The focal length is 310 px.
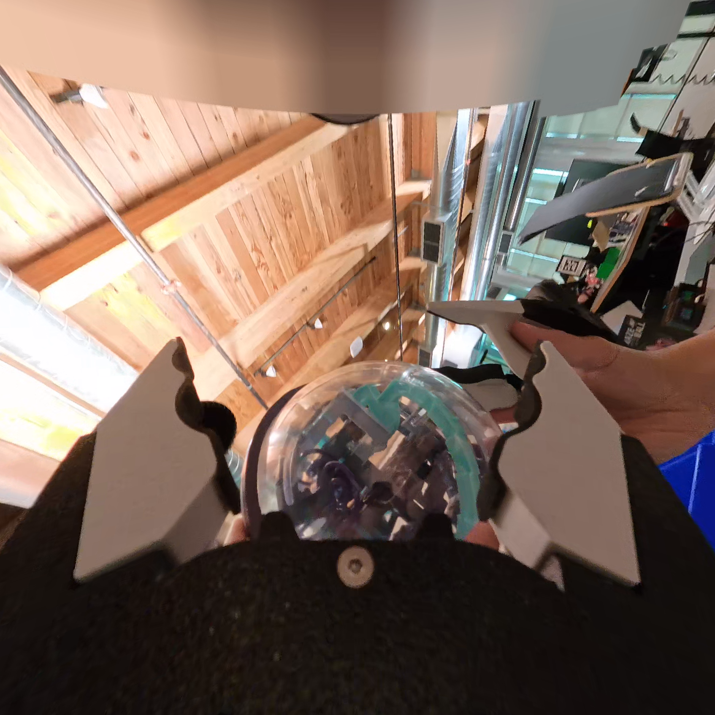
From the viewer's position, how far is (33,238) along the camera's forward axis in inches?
67.09

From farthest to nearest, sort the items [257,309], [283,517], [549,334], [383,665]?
1. [257,309]
2. [549,334]
3. [283,517]
4. [383,665]

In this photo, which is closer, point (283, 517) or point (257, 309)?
point (283, 517)

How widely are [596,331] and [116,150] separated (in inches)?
101.84

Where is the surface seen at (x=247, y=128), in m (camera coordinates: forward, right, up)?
(2.361, -0.855, 1.776)

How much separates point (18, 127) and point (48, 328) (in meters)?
1.106

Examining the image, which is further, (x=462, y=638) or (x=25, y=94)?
(x=25, y=94)

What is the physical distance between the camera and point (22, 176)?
1.583 metres

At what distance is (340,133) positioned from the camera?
2.609 metres

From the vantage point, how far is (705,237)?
3.079 feet

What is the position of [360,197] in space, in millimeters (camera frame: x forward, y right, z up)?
(3739, 33, 1959)

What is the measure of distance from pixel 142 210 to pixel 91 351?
3.468 feet

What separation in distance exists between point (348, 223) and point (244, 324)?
180.4cm

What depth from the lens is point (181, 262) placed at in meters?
2.381

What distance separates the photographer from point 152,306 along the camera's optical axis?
2.347 metres

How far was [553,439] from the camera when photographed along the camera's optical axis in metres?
0.078

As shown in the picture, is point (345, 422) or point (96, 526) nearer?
point (96, 526)

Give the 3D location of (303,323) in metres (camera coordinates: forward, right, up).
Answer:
(3.855, -0.679, 0.431)

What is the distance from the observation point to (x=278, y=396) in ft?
13.240

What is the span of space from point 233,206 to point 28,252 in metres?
1.326

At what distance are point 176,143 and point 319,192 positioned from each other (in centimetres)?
143.1

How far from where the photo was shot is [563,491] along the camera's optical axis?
0.216 ft

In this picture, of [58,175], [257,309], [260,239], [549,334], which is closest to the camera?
[549,334]
